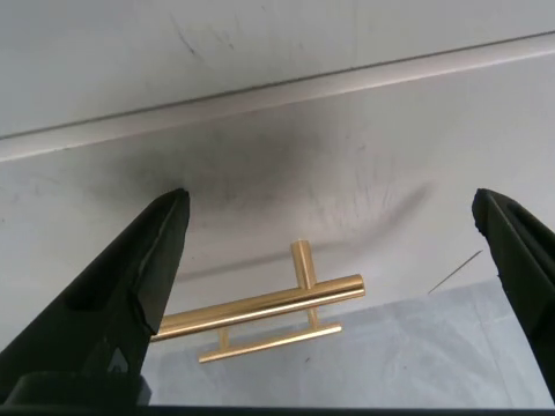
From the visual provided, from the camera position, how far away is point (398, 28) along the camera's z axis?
0.408 ft

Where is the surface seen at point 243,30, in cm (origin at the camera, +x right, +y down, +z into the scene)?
(-1.0, -5.5, 11.8)

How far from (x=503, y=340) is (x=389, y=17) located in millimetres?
605

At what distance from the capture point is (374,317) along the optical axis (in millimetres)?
614

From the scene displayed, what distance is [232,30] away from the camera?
11.6 centimetres

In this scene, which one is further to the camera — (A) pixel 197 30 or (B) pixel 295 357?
(B) pixel 295 357

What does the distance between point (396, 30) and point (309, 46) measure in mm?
30

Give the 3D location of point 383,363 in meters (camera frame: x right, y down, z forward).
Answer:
(0.166, 0.244, 0.582)

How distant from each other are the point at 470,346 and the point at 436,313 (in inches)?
2.64

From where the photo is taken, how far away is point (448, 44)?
0.426 ft

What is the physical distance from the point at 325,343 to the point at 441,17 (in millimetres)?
567

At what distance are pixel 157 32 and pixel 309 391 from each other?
59.3 cm

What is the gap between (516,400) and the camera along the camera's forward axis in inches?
20.44

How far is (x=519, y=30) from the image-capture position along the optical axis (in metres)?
0.132

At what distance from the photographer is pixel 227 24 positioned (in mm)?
115

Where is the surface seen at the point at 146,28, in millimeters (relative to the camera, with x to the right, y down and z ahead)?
(-38, -52, 112)

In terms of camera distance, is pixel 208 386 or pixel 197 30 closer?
pixel 197 30

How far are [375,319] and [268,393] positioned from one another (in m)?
0.207

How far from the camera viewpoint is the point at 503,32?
0.131 meters

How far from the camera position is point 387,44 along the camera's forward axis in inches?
4.89
